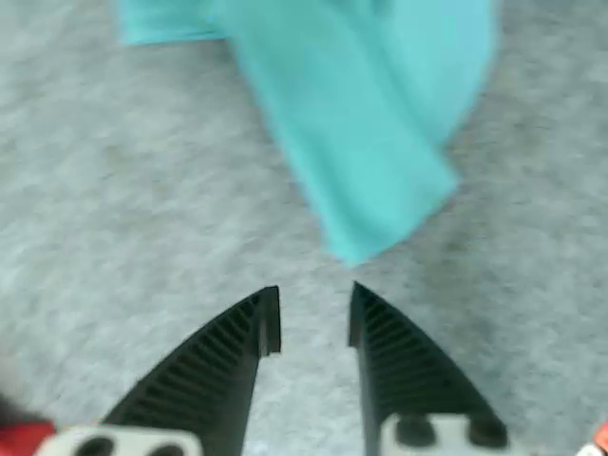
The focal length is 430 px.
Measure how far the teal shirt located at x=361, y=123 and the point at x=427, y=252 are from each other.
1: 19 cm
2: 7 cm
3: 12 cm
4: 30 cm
2
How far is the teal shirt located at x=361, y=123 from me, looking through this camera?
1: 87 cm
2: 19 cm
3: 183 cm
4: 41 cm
2
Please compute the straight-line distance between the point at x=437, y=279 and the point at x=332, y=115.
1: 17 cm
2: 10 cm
2
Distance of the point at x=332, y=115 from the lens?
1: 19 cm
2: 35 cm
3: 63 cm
1
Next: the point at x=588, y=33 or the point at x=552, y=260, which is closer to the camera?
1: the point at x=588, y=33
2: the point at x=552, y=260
1
